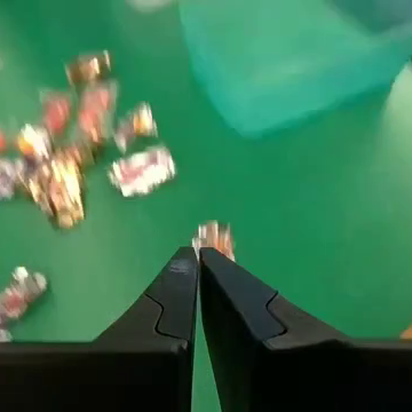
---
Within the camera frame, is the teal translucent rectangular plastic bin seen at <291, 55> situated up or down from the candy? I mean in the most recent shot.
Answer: up
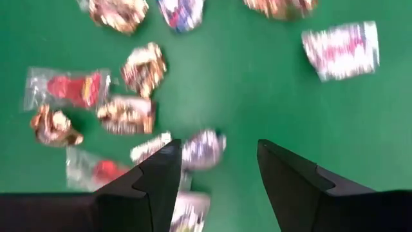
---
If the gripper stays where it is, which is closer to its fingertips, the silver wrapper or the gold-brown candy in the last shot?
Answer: the silver wrapper
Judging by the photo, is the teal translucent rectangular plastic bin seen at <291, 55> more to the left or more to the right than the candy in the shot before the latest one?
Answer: right
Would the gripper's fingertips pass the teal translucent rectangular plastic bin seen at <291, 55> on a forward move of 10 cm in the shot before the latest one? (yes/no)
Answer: no
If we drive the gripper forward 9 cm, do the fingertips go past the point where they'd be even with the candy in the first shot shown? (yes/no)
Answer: no
